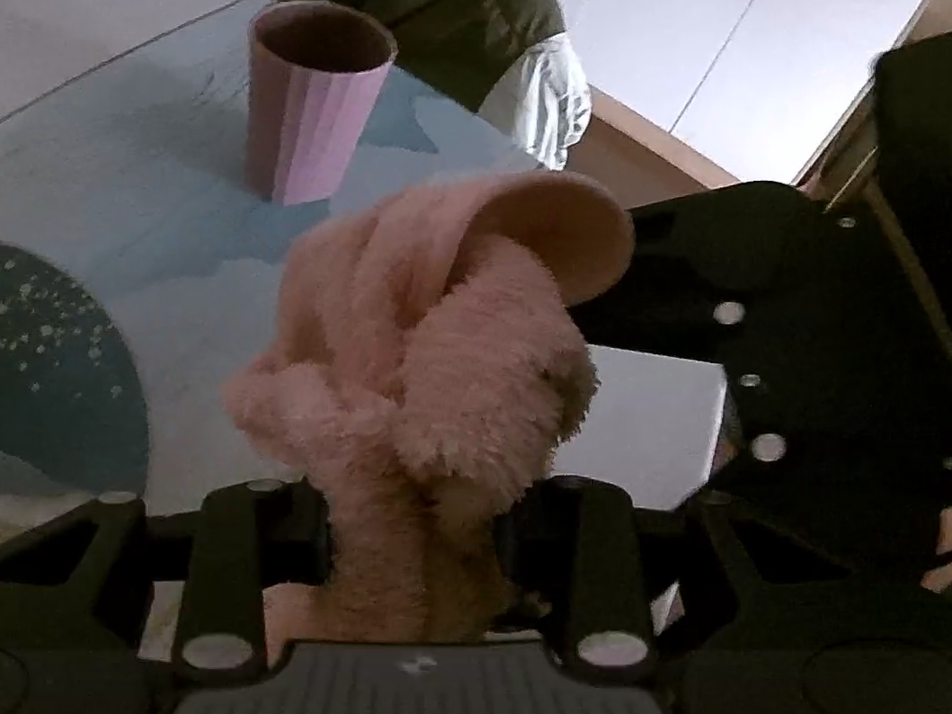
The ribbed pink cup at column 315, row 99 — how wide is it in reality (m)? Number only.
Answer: 0.068
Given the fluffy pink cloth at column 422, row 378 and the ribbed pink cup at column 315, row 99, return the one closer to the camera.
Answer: fluffy pink cloth
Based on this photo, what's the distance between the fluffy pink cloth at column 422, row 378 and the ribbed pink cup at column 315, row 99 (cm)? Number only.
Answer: 24.0
